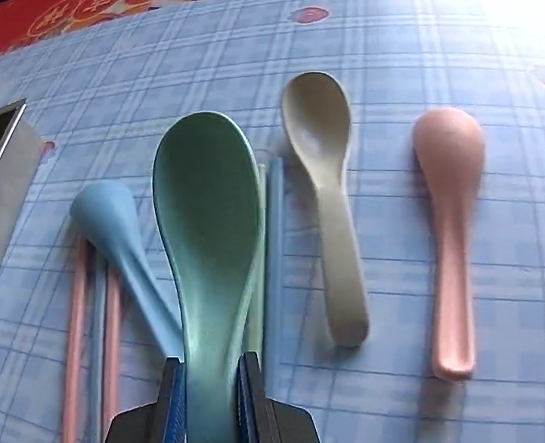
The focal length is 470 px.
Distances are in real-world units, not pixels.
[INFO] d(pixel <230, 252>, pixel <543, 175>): 16.6 cm.
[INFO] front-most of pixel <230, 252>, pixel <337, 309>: Pixel <230, 252>.
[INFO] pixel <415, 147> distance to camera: 21.8 cm.
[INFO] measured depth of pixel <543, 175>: 20.2 cm.
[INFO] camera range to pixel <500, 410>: 14.8 cm.
